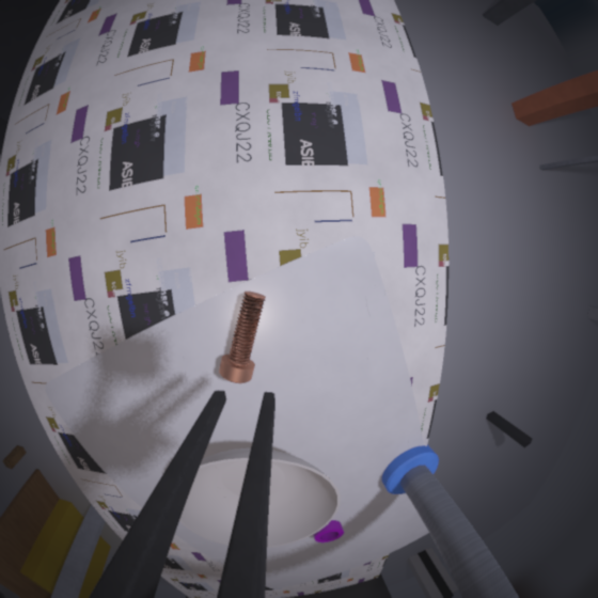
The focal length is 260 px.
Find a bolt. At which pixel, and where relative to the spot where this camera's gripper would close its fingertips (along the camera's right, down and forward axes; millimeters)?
[244,341], offset (-20, -11, 96)

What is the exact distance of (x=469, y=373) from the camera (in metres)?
1.28

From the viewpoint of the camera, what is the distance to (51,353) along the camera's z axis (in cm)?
20.5

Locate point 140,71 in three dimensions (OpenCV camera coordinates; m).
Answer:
(-0.171, -0.245, 0.168)

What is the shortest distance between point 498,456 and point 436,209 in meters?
2.64

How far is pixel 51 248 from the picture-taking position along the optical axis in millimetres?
188

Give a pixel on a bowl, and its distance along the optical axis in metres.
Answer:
(289, 501), 0.275 metres

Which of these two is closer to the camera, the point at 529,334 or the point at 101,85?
the point at 101,85

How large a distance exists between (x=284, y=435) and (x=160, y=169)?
30.1 cm

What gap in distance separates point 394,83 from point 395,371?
1.091ft

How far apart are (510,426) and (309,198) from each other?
1.95m

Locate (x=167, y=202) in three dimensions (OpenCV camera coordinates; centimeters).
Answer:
(-11.9, -8.7, 20.6)

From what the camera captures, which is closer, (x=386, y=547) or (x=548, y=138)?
(x=386, y=547)

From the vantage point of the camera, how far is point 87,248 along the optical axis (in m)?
0.20

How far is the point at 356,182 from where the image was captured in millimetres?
230

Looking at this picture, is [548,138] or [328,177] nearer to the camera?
[328,177]

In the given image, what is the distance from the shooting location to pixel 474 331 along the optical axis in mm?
1229

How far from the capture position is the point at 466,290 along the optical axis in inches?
46.02

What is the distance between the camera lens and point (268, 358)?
0.25 meters
